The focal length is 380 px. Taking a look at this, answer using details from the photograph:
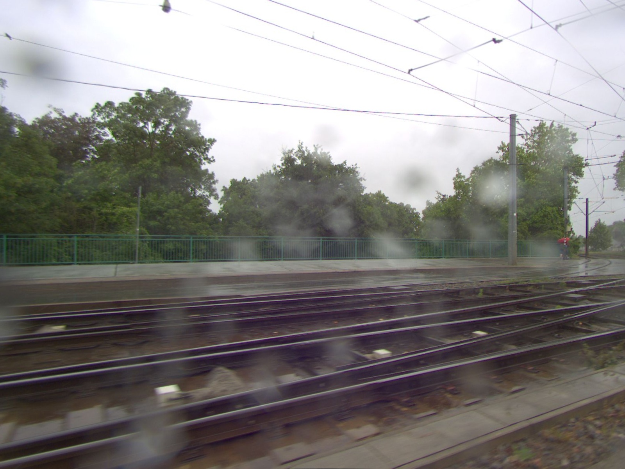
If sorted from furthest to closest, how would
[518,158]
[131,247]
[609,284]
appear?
1. [518,158]
2. [131,247]
3. [609,284]

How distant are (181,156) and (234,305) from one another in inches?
1150

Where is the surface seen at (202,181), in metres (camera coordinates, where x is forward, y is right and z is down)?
(33.89, -9.54, -4.42)

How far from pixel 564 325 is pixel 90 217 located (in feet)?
88.4

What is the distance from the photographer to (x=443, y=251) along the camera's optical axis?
28.5 metres

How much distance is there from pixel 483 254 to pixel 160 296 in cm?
2590

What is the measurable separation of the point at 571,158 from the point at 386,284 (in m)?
42.9

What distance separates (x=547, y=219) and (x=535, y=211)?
3.12 metres

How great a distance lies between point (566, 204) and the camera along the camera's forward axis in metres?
38.2

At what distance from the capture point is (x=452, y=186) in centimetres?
2863

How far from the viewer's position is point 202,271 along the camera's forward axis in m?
15.7

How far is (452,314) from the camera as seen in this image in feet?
23.0

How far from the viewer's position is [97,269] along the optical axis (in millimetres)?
15702

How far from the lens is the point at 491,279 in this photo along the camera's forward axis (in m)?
12.3

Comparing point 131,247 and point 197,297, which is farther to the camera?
point 131,247

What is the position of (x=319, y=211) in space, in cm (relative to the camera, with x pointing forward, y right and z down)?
(4388, 84, -248)

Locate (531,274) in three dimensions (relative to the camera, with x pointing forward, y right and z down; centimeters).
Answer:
(1332, 779, 137)

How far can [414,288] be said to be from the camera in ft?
31.8

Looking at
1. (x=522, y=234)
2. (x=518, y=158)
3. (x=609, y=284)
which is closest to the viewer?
(x=609, y=284)

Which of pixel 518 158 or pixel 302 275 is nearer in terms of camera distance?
pixel 302 275

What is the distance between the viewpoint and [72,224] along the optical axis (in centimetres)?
2426

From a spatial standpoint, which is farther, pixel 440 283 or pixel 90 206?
pixel 90 206

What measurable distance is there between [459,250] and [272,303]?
25356 mm
